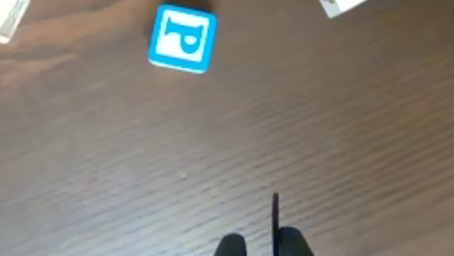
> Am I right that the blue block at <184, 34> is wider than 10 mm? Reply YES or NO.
YES.
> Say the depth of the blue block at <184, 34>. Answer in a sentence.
The camera depth at the blue block at <184, 34> is 293 mm.
